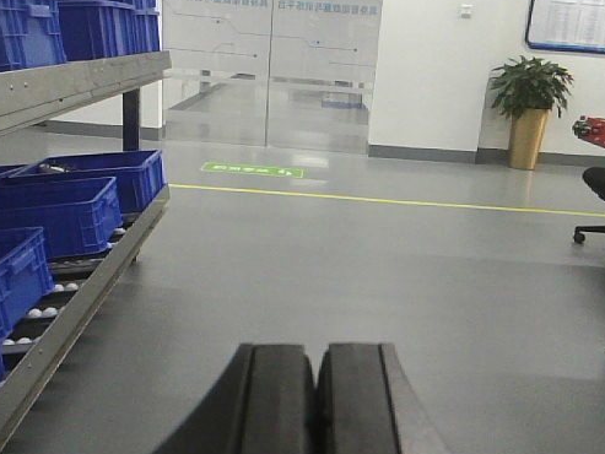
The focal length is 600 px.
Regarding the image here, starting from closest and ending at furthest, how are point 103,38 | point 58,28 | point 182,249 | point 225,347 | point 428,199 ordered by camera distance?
point 58,28 → point 103,38 → point 225,347 → point 182,249 → point 428,199

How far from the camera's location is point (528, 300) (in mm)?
2558

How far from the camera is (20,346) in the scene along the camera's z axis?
48.92 inches

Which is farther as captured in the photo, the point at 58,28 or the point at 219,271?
the point at 219,271

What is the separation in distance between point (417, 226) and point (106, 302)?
1844mm

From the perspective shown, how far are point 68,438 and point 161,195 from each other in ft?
3.61

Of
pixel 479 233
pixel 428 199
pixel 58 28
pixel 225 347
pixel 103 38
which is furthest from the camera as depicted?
pixel 428 199

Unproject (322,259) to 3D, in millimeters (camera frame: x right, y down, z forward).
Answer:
(95, 154, 2838)

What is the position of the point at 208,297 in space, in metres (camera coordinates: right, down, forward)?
(-0.366, 0.275, 2.358)

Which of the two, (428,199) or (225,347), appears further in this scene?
(428,199)

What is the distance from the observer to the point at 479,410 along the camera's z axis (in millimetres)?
1776

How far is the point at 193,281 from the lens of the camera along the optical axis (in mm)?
2491

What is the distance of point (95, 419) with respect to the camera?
5.307ft

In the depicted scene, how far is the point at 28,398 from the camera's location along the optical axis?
1203mm

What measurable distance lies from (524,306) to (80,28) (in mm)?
1940

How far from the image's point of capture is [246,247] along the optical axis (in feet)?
9.57

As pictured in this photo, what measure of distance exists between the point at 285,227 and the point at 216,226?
367mm

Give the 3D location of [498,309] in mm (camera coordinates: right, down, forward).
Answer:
(793, 334, 2442)

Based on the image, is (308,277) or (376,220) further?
(376,220)

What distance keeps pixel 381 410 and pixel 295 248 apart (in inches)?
112.26

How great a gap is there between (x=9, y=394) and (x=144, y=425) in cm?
54.9

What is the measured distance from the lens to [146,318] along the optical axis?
217.0 centimetres

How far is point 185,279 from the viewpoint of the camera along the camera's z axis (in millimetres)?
2514
